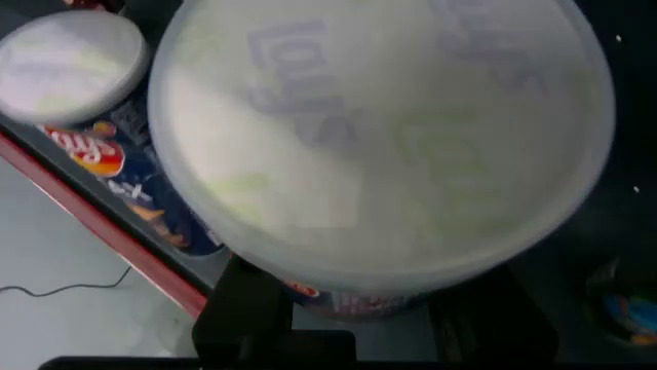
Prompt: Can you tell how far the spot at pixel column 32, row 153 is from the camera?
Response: 391 mm.

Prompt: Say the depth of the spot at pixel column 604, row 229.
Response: 329 mm.

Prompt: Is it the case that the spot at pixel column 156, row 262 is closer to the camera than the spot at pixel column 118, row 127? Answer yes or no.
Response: No.

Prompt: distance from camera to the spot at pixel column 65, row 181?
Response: 373 mm.

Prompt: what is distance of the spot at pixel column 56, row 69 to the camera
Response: 137 mm.

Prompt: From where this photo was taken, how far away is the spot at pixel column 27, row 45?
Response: 143 mm.

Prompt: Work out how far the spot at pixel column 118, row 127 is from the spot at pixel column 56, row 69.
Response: 30 mm.

